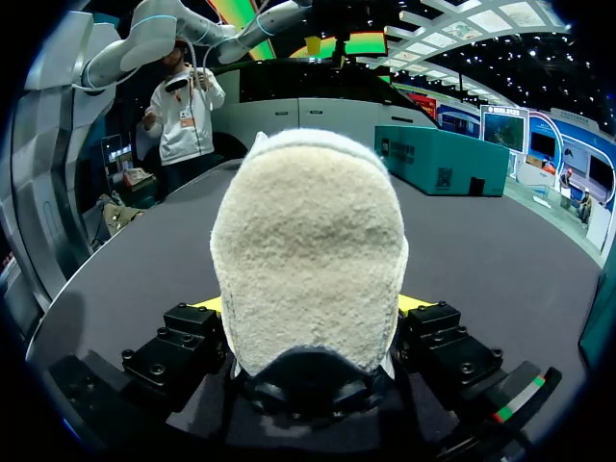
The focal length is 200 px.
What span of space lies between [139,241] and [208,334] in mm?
288

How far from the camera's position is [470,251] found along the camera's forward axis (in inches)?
7.61

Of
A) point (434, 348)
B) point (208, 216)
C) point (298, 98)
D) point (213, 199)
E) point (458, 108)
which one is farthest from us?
point (458, 108)

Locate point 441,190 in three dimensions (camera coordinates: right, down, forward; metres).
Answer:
(0.274, -0.067, 0.368)

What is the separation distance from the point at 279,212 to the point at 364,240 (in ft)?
0.081

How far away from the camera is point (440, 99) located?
3666mm

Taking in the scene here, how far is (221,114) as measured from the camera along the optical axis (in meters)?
2.184

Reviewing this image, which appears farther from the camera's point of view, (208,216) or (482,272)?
(208,216)

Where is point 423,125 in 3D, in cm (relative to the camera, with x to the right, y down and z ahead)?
(160.1, -137.5, 238.0)

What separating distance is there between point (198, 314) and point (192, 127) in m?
1.290

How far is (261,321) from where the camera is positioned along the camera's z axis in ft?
0.184

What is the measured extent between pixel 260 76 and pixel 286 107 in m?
0.595

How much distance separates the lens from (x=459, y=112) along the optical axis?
12.373 feet

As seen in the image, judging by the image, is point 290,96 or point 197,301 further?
point 290,96

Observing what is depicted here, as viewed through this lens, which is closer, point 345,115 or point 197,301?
point 197,301

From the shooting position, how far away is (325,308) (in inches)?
2.21

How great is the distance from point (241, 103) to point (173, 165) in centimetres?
165.5

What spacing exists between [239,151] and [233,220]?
2.667m

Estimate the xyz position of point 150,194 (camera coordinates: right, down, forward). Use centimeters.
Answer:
(-176.4, -29.0, 170.5)

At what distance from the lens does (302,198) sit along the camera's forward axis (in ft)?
0.175

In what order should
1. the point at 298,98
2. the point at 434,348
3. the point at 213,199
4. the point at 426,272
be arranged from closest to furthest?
the point at 434,348 < the point at 426,272 < the point at 213,199 < the point at 298,98

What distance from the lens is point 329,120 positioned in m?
2.314

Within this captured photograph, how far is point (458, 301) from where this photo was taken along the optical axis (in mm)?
133
